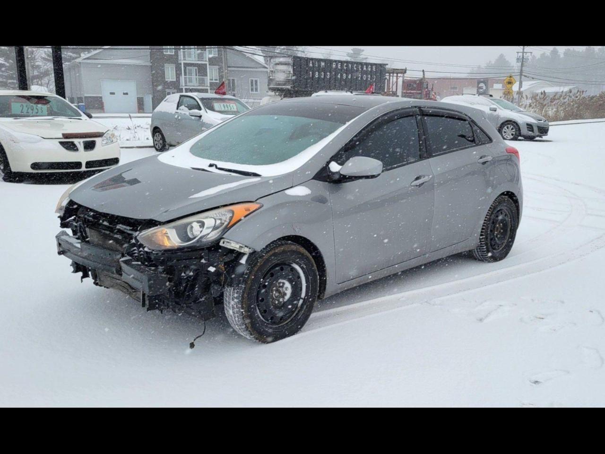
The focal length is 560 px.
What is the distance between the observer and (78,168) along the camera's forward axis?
9383 mm

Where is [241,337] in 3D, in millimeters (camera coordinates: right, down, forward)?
(-421, 758, 3861)

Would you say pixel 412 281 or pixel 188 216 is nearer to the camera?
pixel 188 216

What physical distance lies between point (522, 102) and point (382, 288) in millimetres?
34899

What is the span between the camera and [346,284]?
13.6ft

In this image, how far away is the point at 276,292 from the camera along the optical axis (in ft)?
12.1

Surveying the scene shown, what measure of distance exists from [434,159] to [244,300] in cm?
225

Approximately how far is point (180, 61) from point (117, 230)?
5630cm

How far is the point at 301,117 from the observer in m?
4.69

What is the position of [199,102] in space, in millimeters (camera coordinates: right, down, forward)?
(-2479, -2991, 13547)

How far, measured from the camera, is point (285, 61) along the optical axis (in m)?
29.2

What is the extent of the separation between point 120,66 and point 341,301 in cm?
5436

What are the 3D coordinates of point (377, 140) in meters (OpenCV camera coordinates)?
(0.60, -0.68, 4.44)

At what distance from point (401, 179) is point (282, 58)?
2616 centimetres

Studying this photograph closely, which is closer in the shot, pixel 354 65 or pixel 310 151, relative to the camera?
pixel 310 151

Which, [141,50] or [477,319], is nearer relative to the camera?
[477,319]

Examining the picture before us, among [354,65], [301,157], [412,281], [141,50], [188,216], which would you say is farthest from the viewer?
[141,50]

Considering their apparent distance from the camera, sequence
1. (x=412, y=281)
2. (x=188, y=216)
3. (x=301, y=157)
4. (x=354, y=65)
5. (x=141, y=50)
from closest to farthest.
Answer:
(x=188, y=216)
(x=301, y=157)
(x=412, y=281)
(x=354, y=65)
(x=141, y=50)

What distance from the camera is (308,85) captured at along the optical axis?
99.9 feet

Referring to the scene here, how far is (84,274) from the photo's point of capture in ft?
13.1

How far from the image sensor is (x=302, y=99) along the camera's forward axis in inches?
204

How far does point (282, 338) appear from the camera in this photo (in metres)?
3.80

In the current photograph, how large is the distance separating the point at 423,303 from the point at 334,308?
724mm
